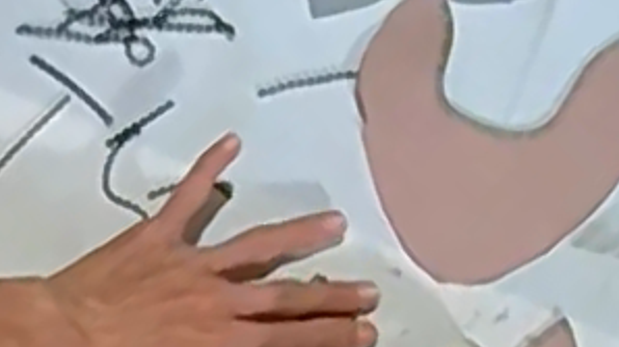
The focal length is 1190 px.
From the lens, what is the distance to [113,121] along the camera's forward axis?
0.676 metres

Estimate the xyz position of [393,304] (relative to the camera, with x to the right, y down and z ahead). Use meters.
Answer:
(0.047, 0.072, 0.660)

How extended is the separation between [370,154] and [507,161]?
7.7cm

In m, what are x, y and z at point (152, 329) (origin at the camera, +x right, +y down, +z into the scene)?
(-0.077, 0.076, 0.584)

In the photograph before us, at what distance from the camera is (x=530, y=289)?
658 mm

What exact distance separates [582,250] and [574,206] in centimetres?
2.5

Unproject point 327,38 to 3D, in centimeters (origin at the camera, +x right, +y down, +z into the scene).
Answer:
(1.0, -7.8, 68.6)

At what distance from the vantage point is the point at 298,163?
67.1 centimetres

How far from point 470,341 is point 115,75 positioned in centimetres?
25.0

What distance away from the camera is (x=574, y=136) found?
674 mm

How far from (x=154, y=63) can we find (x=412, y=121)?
0.152 meters

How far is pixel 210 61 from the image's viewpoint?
0.684m

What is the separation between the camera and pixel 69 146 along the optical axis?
673mm

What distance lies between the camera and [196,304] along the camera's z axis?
1.942 ft

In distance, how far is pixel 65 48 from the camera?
0.684 metres

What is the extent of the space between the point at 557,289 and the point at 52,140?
29.5 cm

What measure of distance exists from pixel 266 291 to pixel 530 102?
0.187 m

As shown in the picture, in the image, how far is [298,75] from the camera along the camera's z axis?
683mm
